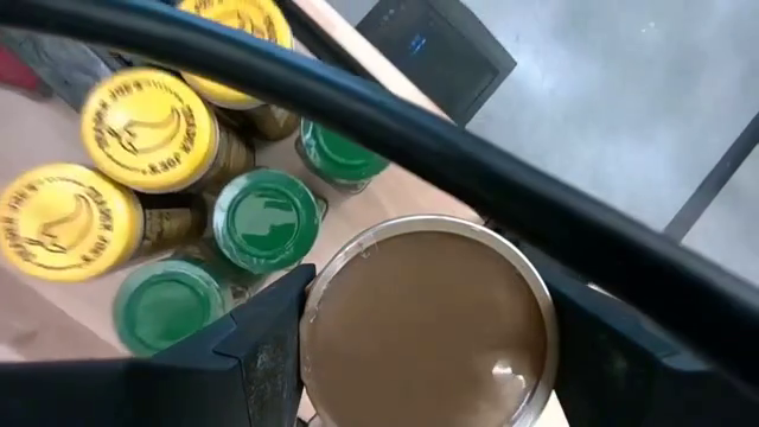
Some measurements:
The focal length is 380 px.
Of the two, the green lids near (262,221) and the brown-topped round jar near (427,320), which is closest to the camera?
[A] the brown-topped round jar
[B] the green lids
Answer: A
